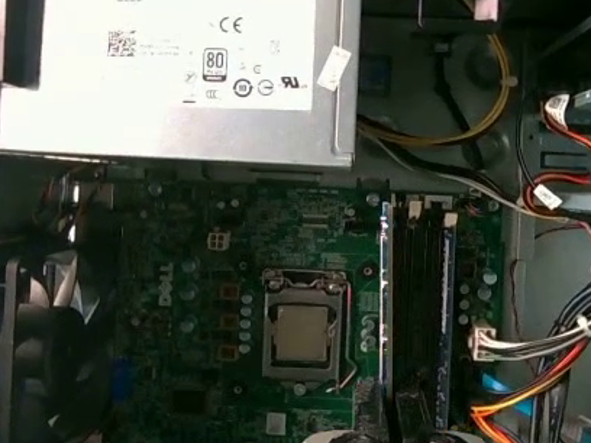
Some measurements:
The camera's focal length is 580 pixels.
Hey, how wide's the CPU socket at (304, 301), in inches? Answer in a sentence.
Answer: The CPU socket at (304, 301) has a width of 1.8 in.
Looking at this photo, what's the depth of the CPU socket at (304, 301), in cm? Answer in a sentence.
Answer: The range from the camera to the CPU socket at (304, 301) is 34.2 cm.
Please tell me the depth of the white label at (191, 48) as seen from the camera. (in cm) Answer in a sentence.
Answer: From the viewpoint of this photo, the white label at (191, 48) is 20.6 cm away.
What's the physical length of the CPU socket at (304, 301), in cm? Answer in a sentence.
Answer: The object referred to as the CPU socket at (304, 301) is roughly 6.7 cm long.
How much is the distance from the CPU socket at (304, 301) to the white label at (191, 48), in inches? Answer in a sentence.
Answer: As the crow flies, the CPU socket at (304, 301) to the white label at (191, 48) is 7.2 in.
